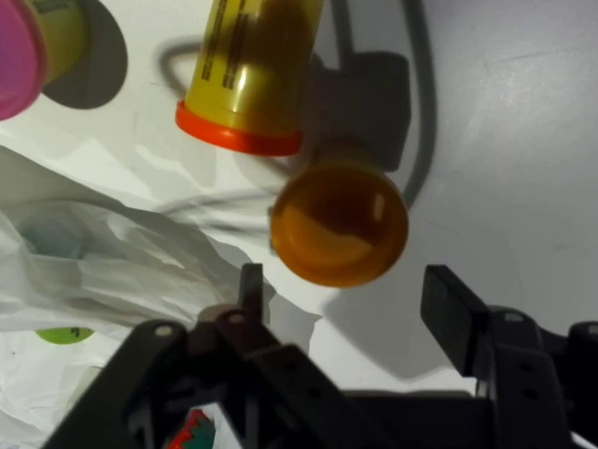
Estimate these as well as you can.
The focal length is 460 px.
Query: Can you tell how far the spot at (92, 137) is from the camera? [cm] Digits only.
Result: 21.4
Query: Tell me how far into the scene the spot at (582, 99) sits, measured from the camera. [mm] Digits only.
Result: 196
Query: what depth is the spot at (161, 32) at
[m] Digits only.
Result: 0.188
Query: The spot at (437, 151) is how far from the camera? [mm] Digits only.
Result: 210
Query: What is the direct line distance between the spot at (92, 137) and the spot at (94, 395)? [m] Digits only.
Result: 0.158
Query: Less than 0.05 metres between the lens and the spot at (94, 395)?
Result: Nope.
